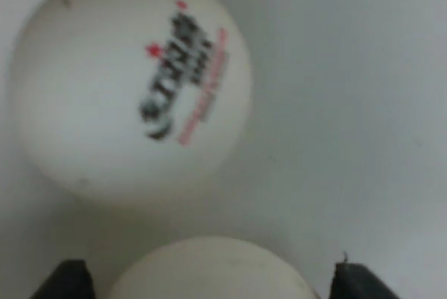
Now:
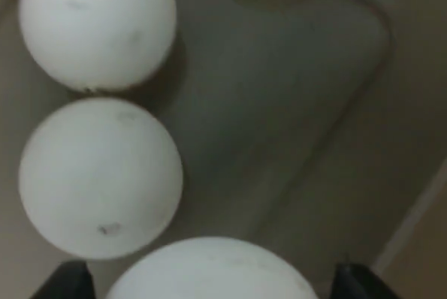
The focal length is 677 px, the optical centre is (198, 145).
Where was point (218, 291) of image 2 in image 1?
moved
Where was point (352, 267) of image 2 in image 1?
on the gripper
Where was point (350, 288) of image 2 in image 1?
on the gripper
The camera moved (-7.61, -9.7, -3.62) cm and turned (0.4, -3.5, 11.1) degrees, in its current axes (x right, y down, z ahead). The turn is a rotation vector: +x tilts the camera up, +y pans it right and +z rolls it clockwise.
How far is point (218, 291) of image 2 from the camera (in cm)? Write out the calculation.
Same point in image 1: it moved, so can't triangulate
Depth by eye ≈ 9.7 cm
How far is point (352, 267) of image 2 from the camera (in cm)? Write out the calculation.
Same point in image 1: it moves with the camera, so can't triangulate
Depth by eye ≈ 11.3 cm
